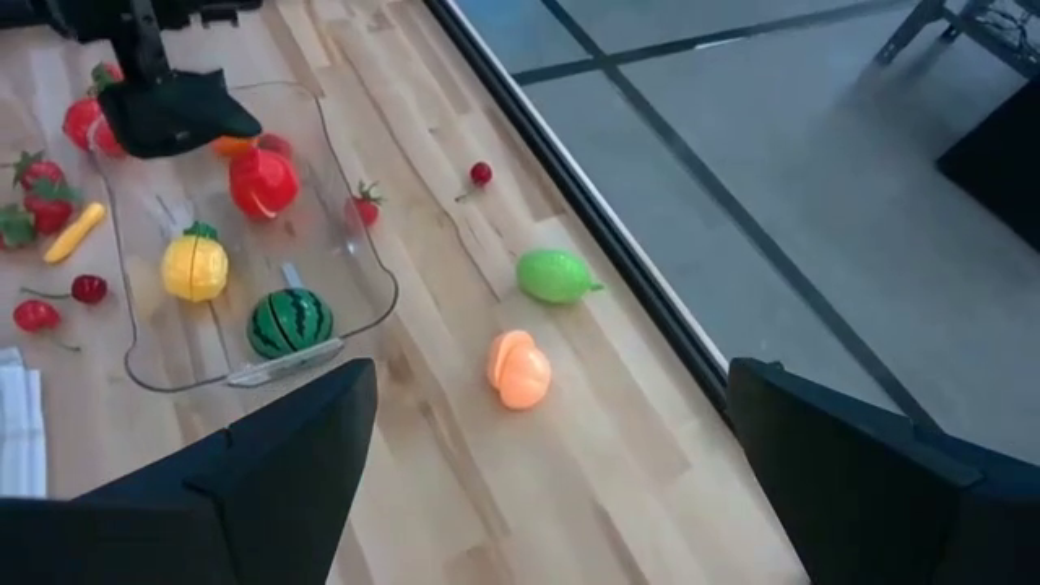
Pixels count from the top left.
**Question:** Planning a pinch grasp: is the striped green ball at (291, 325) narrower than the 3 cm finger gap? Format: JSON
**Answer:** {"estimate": false}

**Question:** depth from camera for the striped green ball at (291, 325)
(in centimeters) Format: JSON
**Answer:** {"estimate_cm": 37.1}

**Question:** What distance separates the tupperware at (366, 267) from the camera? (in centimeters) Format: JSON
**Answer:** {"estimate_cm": 49.4}

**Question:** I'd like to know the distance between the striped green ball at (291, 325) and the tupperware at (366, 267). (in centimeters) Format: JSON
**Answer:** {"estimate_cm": 13.3}

